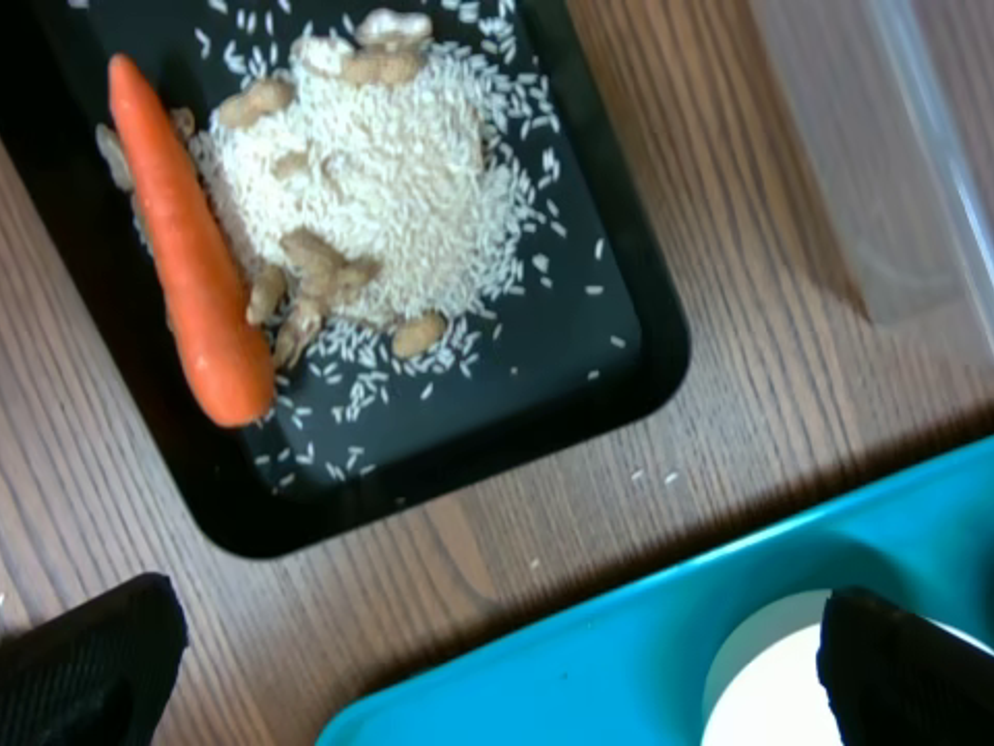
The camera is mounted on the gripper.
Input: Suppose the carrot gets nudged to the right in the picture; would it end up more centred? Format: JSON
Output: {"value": "yes"}
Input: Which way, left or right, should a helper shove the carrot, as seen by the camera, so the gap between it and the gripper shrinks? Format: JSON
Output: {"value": "right"}
